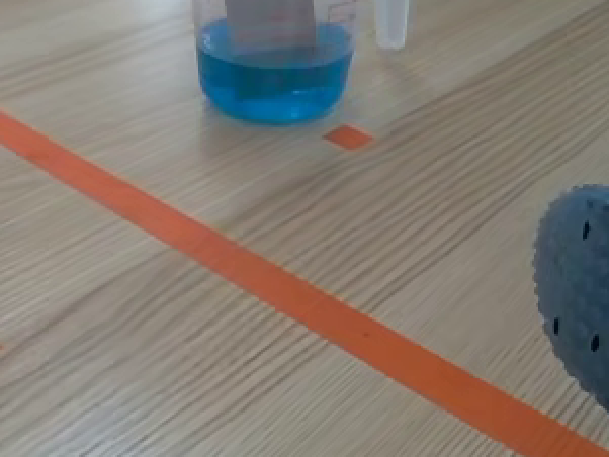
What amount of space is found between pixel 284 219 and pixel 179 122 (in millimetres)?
100

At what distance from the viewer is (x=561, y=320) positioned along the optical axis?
113mm

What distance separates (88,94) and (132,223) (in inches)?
5.13

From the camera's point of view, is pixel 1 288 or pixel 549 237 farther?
pixel 1 288

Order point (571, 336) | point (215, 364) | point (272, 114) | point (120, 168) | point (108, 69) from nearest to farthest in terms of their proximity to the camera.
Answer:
point (571, 336) < point (215, 364) < point (120, 168) < point (272, 114) < point (108, 69)

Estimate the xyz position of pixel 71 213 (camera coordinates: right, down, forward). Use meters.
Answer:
(-0.098, -0.006, 0.325)

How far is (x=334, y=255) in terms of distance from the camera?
31.6cm

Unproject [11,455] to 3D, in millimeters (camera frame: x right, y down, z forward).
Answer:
(-84, 66, 219)

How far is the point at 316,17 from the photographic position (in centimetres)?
37.3

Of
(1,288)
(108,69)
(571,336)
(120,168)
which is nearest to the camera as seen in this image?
(571,336)

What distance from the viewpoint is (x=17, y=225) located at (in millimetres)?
314

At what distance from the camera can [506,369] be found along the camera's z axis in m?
0.272

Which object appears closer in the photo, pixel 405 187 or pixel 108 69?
pixel 405 187

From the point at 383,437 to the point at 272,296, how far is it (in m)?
0.072

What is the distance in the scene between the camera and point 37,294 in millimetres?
279

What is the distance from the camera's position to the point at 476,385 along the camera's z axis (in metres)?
0.264

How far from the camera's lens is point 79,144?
37.5 cm

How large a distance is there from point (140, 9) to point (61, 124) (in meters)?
0.182

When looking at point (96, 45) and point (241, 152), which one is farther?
point (96, 45)

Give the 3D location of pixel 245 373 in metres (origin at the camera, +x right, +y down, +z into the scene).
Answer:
(-0.019, 0.047, 0.257)

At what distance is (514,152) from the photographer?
0.402 meters

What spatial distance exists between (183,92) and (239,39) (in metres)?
0.068

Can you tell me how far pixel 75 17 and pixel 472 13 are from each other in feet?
0.894
